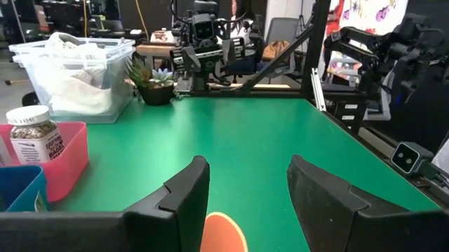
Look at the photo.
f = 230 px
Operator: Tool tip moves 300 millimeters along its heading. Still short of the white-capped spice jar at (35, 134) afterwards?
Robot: nope
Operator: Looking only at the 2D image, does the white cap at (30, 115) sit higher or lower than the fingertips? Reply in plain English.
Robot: In the 2D image, the white cap at (30, 115) appears higher than the fingertips.
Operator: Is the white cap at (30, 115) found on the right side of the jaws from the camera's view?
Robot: nope
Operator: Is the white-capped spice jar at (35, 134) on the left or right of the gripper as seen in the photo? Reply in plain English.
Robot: Left, I think.
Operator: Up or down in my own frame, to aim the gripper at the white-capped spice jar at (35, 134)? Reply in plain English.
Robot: It's down.
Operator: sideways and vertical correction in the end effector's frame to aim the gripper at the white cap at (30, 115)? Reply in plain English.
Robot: Move 289 millimeters left and 35 millimeters down.
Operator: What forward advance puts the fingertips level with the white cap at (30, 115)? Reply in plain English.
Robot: The white cap at (30, 115) is 209 millimeters ahead.
